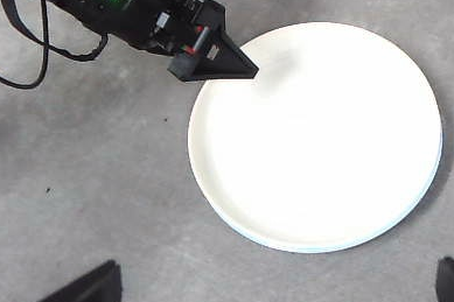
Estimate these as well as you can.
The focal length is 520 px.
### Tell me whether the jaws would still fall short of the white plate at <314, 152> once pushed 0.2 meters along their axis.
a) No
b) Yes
b

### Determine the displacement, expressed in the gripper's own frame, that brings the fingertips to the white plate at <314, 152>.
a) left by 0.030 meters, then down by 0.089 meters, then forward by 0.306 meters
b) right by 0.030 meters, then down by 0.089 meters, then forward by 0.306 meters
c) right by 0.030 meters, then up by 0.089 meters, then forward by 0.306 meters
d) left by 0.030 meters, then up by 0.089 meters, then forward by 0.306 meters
b

